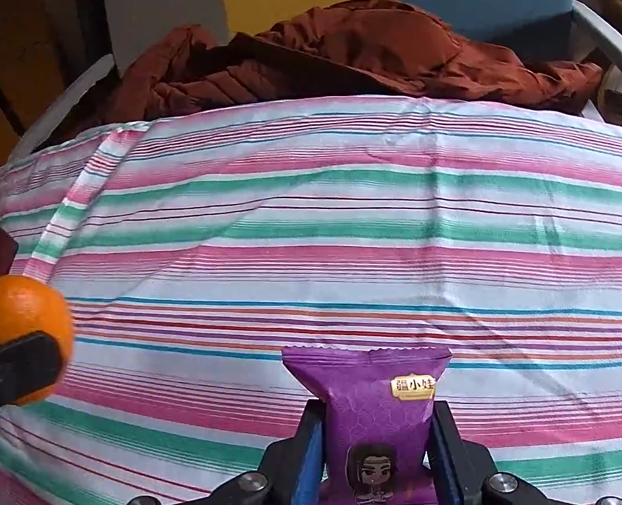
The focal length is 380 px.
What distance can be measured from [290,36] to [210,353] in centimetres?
37.7

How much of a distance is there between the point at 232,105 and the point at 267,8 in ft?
1.478

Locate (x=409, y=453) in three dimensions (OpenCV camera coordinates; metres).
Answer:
(0.028, 0.059, 0.096)

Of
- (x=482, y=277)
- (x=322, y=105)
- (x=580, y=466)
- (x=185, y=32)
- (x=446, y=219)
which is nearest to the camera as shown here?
(x=580, y=466)

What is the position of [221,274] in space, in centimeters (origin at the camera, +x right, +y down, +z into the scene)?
(-5.4, 1.2, 21.9)

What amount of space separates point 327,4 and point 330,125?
1.865 ft

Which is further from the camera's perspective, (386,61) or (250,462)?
(386,61)

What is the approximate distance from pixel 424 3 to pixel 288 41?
40.9 cm

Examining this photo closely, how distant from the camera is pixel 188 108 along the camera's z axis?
0.422m

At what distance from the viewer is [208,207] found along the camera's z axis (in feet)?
0.845

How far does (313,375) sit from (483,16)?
78.0 centimetres

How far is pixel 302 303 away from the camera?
195mm

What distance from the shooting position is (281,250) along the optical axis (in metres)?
0.220

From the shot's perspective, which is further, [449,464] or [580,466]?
[580,466]

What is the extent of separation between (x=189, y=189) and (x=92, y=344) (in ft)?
0.431

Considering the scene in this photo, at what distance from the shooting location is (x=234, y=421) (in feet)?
0.537

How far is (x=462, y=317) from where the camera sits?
0.172 metres

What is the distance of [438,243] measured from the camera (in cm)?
20.0

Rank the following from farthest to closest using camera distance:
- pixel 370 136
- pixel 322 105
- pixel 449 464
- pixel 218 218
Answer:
pixel 322 105 → pixel 370 136 → pixel 218 218 → pixel 449 464

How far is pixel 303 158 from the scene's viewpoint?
0.877 feet

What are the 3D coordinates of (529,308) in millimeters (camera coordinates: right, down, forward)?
(110, 26, 166)

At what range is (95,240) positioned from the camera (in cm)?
26.7
